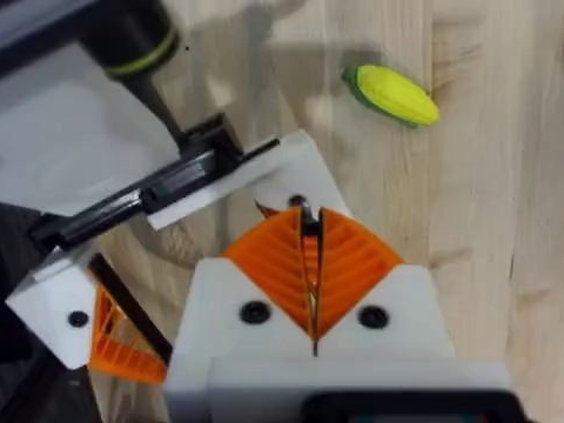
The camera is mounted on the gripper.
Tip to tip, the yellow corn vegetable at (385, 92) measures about 3.5 inches.
